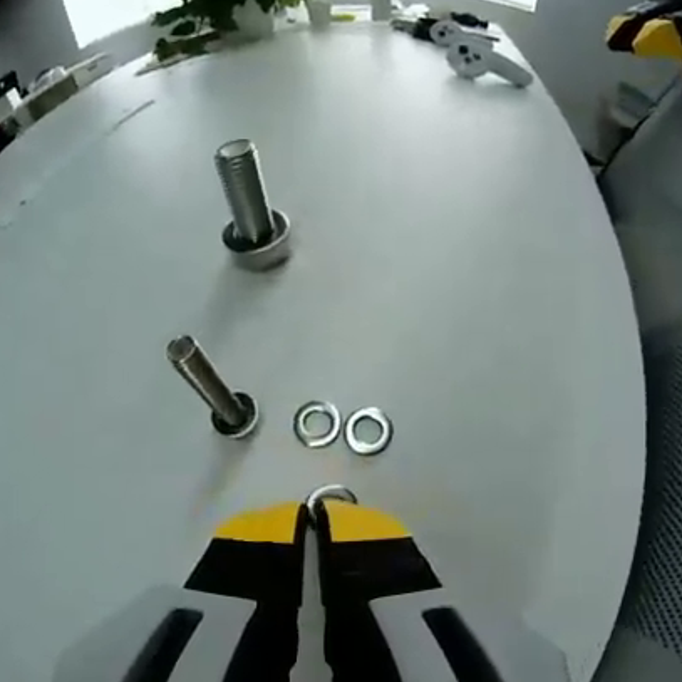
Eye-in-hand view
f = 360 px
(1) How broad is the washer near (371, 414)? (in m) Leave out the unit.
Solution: 0.019
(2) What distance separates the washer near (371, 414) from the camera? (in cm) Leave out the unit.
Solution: 14.2
